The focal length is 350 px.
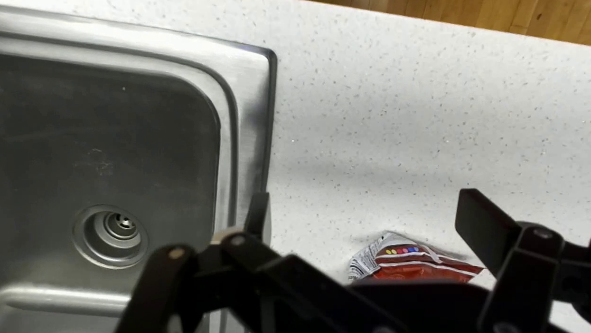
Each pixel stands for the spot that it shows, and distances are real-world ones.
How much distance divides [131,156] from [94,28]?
22.2 centimetres

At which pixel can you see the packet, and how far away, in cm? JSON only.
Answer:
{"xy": [414, 262], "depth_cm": 33.3}

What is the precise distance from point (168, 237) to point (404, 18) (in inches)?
17.58

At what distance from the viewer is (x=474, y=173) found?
35.6 centimetres

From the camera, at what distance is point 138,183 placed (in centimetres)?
50.0

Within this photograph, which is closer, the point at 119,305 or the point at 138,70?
the point at 138,70

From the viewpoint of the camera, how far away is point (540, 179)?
1.181 ft

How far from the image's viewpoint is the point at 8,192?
1.640 feet

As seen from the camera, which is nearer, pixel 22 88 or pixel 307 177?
pixel 307 177

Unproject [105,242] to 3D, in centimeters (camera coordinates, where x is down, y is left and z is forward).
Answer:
(12.4, 31.1, 57.1)

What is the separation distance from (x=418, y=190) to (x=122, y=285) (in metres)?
0.488

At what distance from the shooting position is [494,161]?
351 mm

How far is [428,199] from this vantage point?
36.7 cm

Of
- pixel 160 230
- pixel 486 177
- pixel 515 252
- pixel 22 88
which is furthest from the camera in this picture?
pixel 160 230

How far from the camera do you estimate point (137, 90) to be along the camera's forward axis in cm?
44.4

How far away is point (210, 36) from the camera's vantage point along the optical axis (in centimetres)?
30.0

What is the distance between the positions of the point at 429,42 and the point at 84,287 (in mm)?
608

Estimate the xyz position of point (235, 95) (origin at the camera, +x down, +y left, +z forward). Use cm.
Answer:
(-6.5, 5.5, 31.6)
